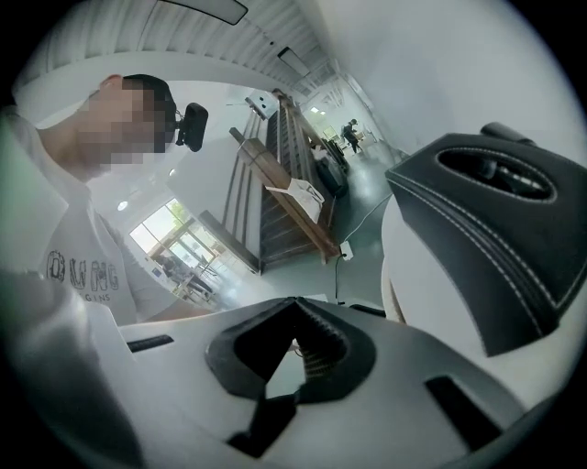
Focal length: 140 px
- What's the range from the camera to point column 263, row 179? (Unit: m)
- 1.05 m, roughly.
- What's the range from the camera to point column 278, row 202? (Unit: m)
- 2.33 m, roughly.
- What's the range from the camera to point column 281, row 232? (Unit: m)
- 2.12 m, roughly.
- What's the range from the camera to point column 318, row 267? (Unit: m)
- 1.42 m, roughly.
